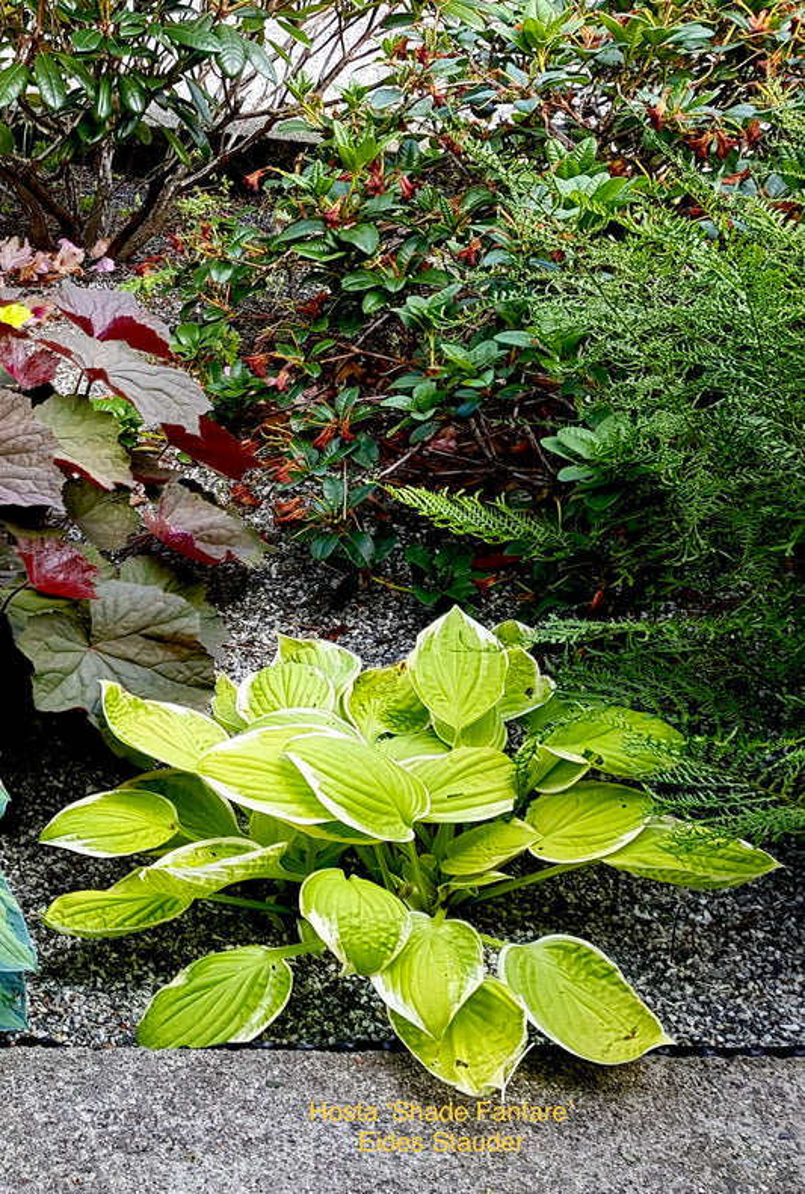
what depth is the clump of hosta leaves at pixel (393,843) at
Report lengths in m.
1.31 meters, roughly.
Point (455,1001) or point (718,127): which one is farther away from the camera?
My answer is point (718,127).
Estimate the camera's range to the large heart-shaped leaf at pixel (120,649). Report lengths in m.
1.32 meters, roughly.
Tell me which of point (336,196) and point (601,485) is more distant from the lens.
Point (336,196), it's more distant.
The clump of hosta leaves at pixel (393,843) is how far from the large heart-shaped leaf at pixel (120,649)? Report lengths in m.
It's about 0.26 meters.
